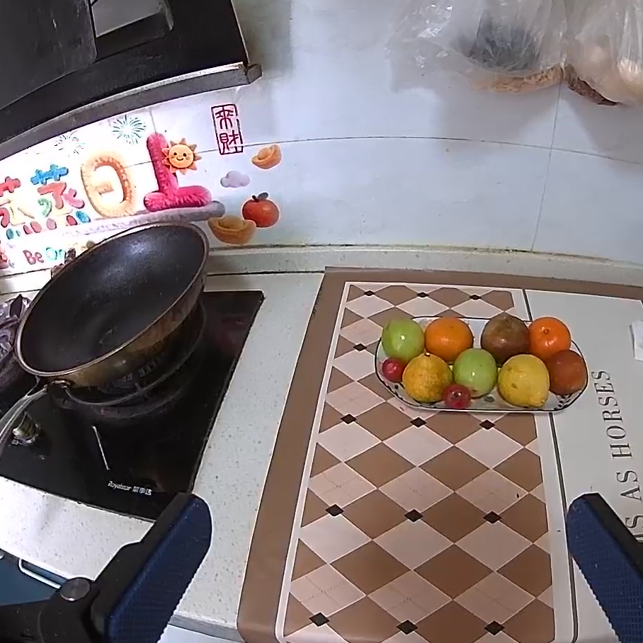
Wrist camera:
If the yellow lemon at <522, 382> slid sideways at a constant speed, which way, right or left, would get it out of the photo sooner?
right

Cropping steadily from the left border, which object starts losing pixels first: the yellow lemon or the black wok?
the black wok

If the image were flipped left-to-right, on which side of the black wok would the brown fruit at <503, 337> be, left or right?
left

